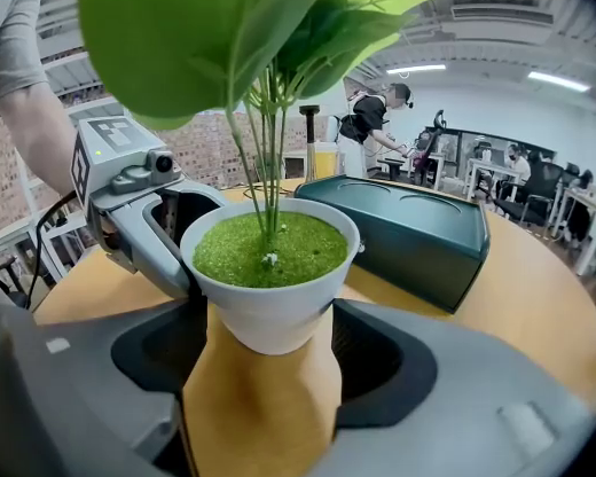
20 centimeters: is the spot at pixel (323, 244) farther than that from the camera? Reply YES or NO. NO
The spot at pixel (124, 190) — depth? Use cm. Approx. 10.4 centimeters
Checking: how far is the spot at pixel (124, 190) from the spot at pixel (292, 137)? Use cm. Approx. 299.8 centimeters
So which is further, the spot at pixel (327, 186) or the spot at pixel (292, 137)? The spot at pixel (292, 137)
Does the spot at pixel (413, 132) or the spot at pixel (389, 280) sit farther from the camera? The spot at pixel (413, 132)
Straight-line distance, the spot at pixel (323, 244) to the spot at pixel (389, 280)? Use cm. Approx. 14.5 centimeters
